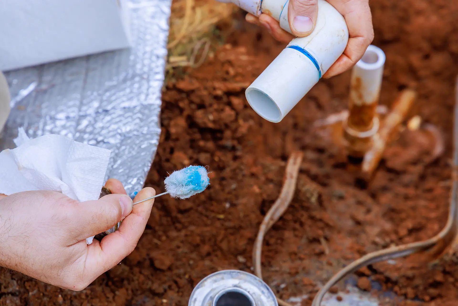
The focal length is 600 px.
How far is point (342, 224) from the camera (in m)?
0.757
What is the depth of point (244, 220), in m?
0.712
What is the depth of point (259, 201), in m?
0.727
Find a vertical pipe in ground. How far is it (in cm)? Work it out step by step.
Position in the image: (363, 103)
Edges: (355, 158), (372, 46)
Size in the image = sqrt((372 - 355)**2 + (158 - 46)**2) = 113 px
Actual size ~ 15.0 cm
Distance = focal length * actual size / size in the image = 600 * 15.0 / 113 = 79.6 cm
